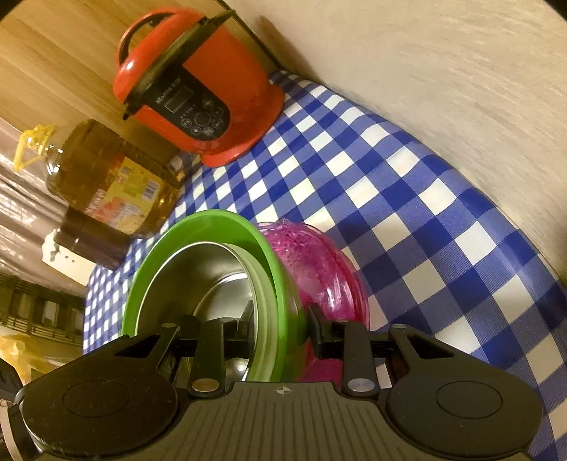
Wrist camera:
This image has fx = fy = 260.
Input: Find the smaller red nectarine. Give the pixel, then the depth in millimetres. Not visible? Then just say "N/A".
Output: N/A
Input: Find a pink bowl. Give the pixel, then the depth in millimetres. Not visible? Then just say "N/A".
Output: (319, 270), 193 millimeters
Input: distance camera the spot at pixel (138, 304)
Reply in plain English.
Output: The spot at pixel (138, 304) lies at roughly 165 millimeters from the camera.
